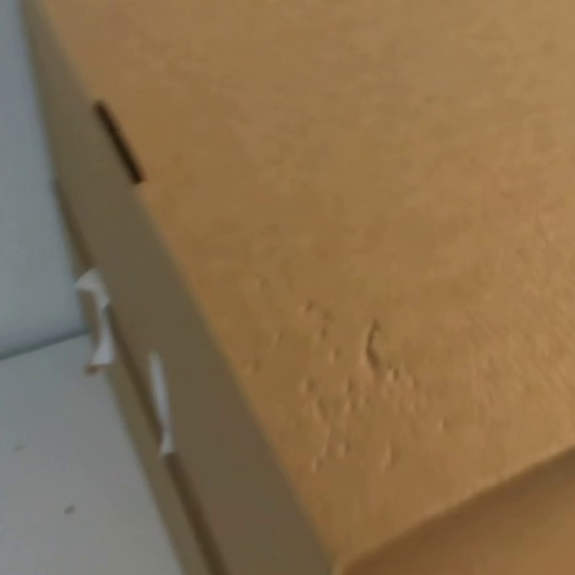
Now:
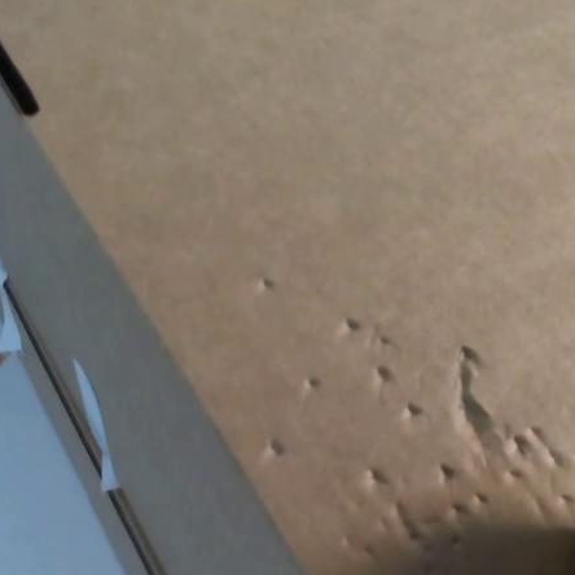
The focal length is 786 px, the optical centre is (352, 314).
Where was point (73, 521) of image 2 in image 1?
[136, 507]
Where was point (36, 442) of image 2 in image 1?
[113, 444]
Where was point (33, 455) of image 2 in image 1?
[109, 454]
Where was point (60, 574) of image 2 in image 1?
[123, 547]
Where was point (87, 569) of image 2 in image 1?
[144, 545]
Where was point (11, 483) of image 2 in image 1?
[90, 474]
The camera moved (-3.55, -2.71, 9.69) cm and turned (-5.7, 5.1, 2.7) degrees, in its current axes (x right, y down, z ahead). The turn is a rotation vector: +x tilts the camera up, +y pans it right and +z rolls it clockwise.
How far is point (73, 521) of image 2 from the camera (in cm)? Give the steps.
Match in image 1: (136, 507)
Lens distortion: small
Without the rotation = (136, 507) rotated by (5.7, -5.1, -2.7) degrees = (72, 442)
Shift in y = 442 - 521 = -79 px
Pixels from centre = 442 - 314 = 128 px
Depth = (focal length * move down - pixels from centre * move ahead) / shift = (786 * (-2.71) - 128 * 9.69) / (-79) = (-2130.06 - 1240.32) / (-79) = -3370.38 / (-79) = 42.7 cm
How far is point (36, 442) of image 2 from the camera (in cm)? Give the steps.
Match in image 1: (113, 444)
Lens distortion: small
Without the rotation = (113, 444) rotated by (5.7, -5.1, -2.7) degrees = (42, 380)
Shift in y = 380 - 442 = -62 px
Pixels from centre = 380 - 314 = 66 px
Depth = (focal length * move down - pixels from centre * move ahead) / shift = (786 * (-2.71) - 66 * 9.69) / (-62) = (-2130.06 - 639.54) / (-62) = -2769.6 / (-62) = 44.7 cm
